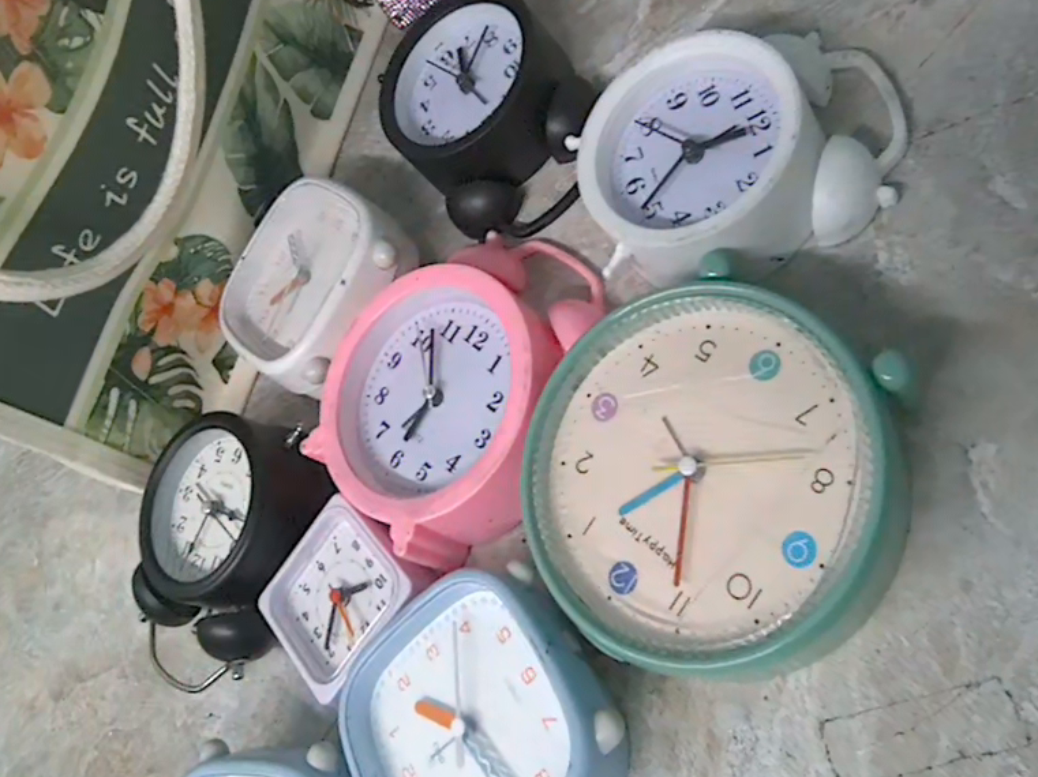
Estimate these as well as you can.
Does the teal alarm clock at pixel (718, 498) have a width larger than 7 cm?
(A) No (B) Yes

B

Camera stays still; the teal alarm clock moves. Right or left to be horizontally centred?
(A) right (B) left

B

